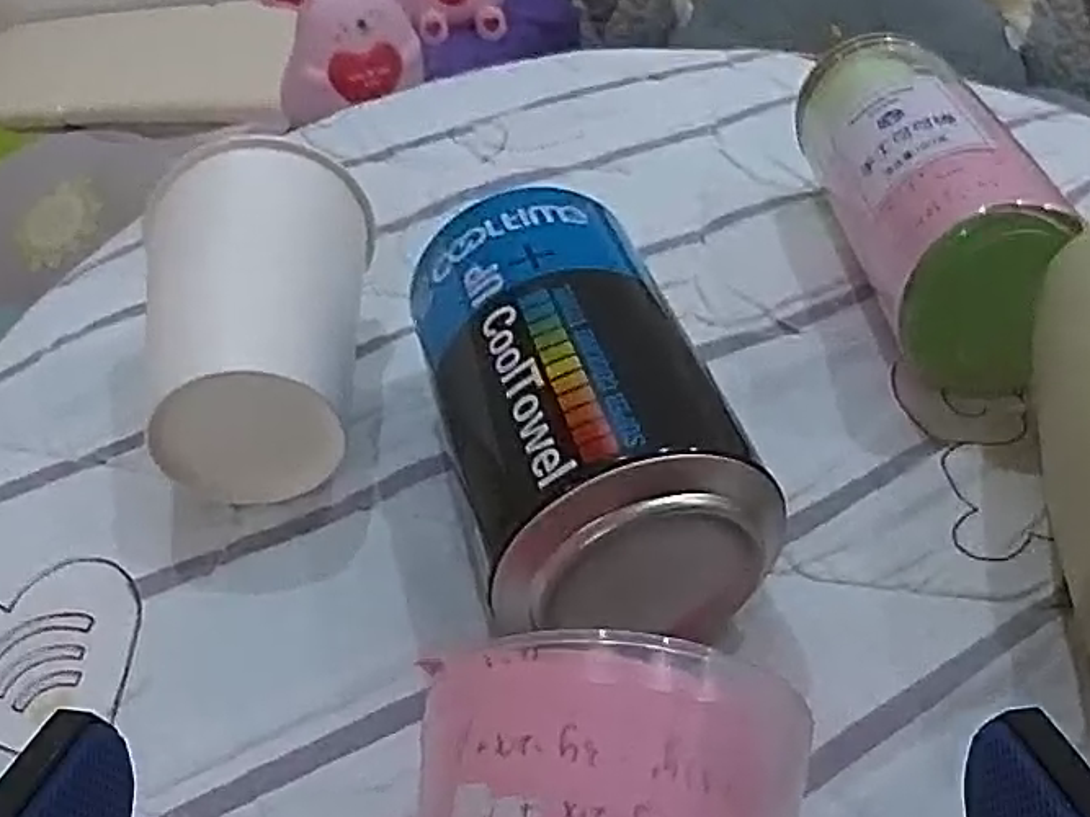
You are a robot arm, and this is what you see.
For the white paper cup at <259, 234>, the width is fifty-six millimetres.
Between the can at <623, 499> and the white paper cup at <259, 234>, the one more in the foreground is the can.
